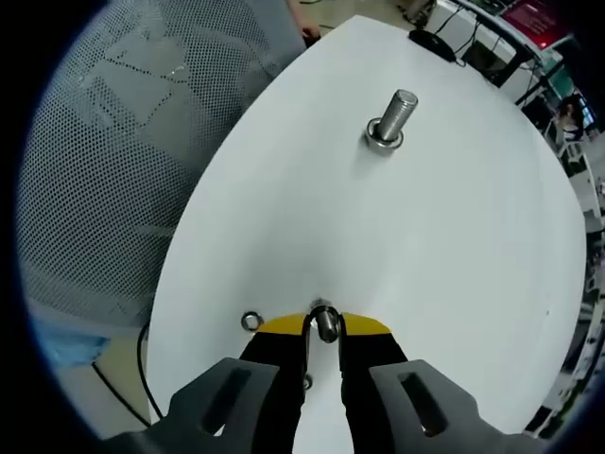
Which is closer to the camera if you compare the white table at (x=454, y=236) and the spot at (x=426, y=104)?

the white table at (x=454, y=236)

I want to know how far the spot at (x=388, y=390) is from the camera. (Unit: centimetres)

4.3 cm

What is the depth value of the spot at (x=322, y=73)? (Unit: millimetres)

197 mm

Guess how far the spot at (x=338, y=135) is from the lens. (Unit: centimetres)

17.8 cm

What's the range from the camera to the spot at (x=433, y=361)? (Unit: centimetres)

14.0 cm

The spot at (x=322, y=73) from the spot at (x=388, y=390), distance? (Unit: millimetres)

289 mm

